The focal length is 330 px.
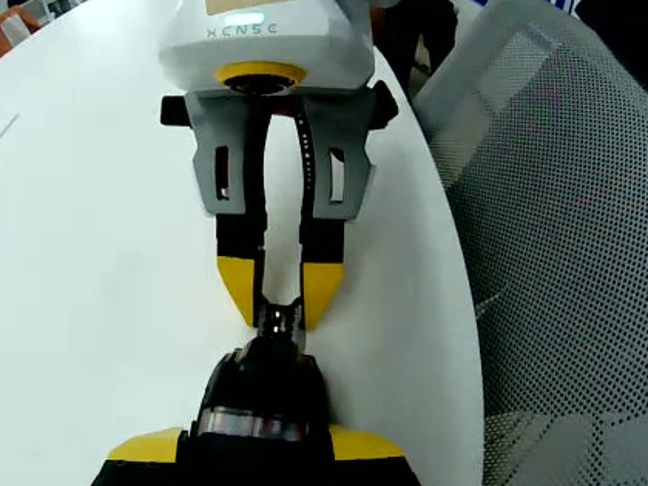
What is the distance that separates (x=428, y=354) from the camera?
7.43 inches

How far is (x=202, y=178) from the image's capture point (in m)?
0.159

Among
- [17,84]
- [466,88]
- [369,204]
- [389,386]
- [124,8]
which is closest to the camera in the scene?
[389,386]

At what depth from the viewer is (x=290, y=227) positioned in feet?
0.767

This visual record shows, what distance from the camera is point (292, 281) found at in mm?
210

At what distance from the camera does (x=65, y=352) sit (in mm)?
165

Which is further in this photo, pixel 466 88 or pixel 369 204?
pixel 466 88

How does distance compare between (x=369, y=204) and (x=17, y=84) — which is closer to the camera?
(x=369, y=204)

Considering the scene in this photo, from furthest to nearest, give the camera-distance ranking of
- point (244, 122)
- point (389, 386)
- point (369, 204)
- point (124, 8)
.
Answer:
point (124, 8) → point (369, 204) → point (389, 386) → point (244, 122)

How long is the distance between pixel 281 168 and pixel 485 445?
0.262 m

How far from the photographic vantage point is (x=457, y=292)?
214 mm

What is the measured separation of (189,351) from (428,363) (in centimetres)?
14.8

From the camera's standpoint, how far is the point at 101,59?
441 mm

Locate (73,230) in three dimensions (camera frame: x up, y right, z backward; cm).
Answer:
(1.6, -21.3, -22.2)

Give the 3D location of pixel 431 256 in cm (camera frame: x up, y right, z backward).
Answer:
(-0.9, 7.8, -22.8)

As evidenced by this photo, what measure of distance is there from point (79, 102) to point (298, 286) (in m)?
0.431

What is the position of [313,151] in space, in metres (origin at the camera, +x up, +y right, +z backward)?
(0.043, -0.004, -0.151)

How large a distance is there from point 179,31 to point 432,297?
20.2 cm

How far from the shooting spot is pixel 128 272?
0.671 feet

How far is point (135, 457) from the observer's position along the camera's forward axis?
0.066m

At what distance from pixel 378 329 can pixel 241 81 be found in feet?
0.520

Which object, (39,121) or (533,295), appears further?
(39,121)

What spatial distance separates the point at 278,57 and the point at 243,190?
0.090 metres
